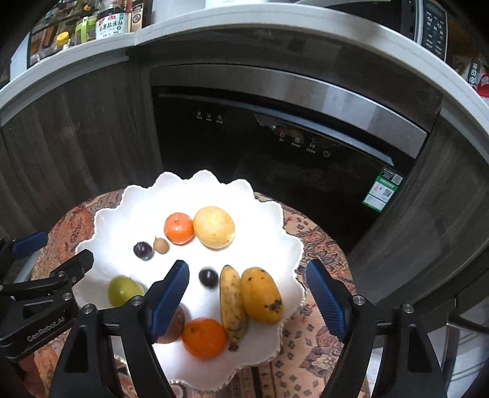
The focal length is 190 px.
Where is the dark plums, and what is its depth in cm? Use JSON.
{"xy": [208, 278], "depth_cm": 21.4}
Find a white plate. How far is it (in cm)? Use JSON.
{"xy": [122, 211], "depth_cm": 24.1}
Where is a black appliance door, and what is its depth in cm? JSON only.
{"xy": [275, 159], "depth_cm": 35.6}
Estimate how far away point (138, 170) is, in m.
0.53
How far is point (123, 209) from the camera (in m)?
0.24
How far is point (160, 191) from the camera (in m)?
0.27
